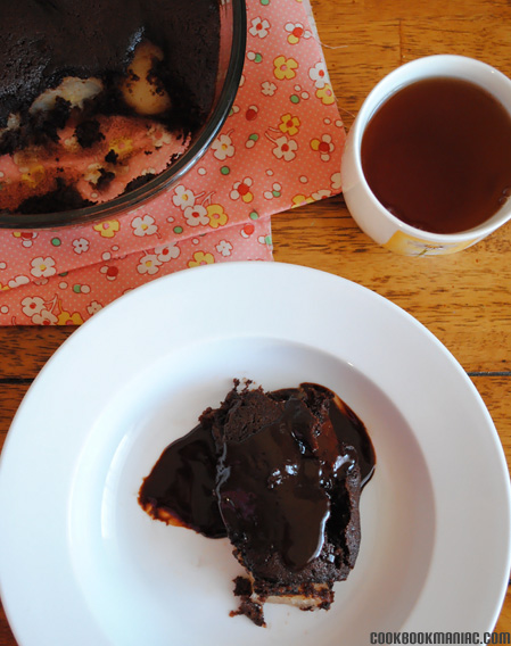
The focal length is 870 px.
Input: 760 mm — is the slice of chocolate cake at pixel <286, 495> closer than that to the camera?
Output: Yes
Input: Work out how far the chocolate sauce at pixel <266, 475> is from the camera's viewpoint. Tell me briefly.
Output: About 390 mm from the camera.
Input: What's the as-the-crow-flies distance from the slice of chocolate cake at pixel <286, 495> to the chocolate sauce at pixel <266, 475>? Tell me briefly.
Output: Somewhere around 12 mm.
